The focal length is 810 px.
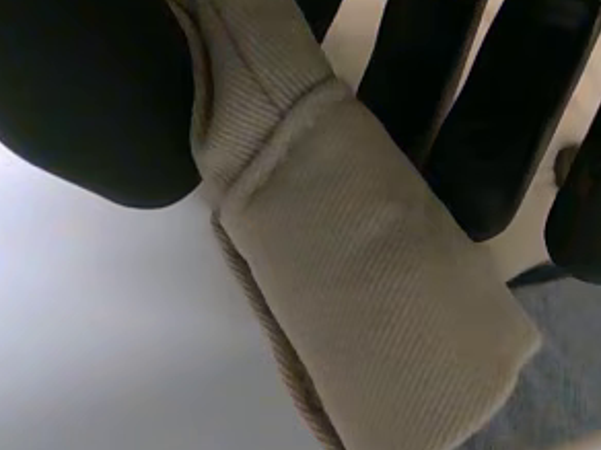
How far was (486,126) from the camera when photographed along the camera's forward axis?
0.124 meters

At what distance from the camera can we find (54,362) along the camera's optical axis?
0.537 ft

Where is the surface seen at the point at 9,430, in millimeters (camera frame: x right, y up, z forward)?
(-55, -39, 156)

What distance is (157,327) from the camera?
0.173 metres

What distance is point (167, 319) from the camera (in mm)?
175

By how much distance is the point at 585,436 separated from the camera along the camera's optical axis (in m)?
0.191

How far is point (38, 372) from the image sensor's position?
162 mm

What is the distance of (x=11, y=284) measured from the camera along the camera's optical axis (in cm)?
16.7

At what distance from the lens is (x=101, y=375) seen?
165mm

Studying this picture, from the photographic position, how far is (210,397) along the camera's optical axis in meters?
0.170
